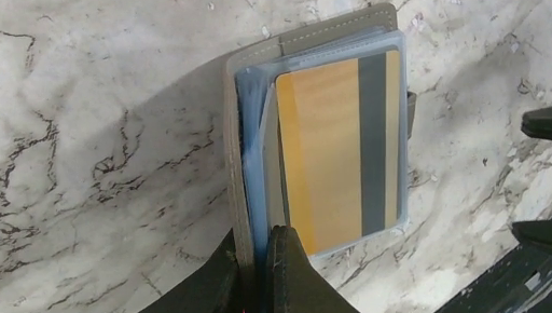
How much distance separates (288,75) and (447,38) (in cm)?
10.0

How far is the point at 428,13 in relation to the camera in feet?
0.705

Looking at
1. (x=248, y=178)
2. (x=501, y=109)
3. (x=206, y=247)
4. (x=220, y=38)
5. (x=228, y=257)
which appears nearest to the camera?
(x=228, y=257)

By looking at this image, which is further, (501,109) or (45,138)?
(501,109)

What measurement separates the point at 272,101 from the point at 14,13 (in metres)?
0.084

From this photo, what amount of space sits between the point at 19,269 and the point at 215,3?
11.6 cm

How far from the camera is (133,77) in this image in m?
0.161

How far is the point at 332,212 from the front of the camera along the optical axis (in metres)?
0.203

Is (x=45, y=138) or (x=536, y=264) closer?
(x=45, y=138)

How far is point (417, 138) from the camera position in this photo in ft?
0.786

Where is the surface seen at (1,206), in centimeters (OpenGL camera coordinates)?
(-9.0, -1.7, -15.3)

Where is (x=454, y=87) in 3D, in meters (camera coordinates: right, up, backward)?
(0.092, 0.035, -0.240)

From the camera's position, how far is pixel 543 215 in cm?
33.3

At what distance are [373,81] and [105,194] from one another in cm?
11.1

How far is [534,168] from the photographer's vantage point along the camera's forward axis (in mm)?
305

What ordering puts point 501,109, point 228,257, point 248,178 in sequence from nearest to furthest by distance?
1. point 228,257
2. point 248,178
3. point 501,109

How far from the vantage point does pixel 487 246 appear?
1.017 ft

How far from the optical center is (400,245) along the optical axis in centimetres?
26.3

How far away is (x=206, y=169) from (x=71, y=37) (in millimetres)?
68

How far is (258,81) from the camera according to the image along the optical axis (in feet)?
0.534

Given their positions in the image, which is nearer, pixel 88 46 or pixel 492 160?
pixel 88 46

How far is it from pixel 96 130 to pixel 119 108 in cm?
1.1

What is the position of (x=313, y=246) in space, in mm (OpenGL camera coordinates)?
(17, -40, -206)
